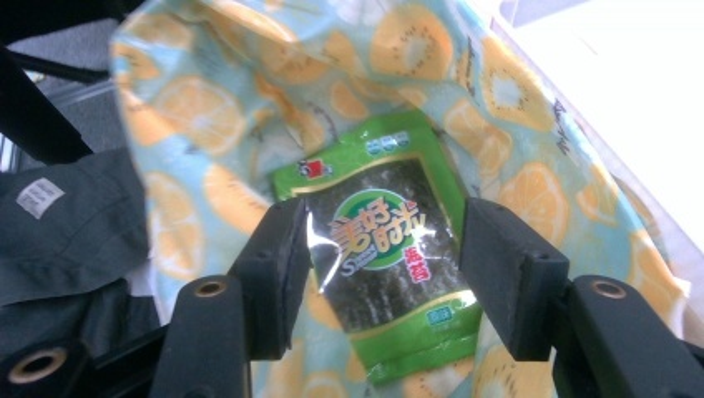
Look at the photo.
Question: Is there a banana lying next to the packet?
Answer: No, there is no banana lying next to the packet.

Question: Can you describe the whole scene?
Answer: A green and black snack packet with Chinese writing lies on a light blue sheet printed with orange and yellow fruit, between two dark gripper fingers. Dark grey fabric with a white barcode label is on the left, and a plain white surface is at the upper right.

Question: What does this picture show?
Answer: It shows a robot gripper's dark fingers on either side of a shiny green and black snack packet resting on a fruit-patterned sheet.

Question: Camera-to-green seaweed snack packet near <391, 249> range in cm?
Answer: ~20.1 cm.

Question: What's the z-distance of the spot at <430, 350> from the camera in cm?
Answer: ~17.9 cm.

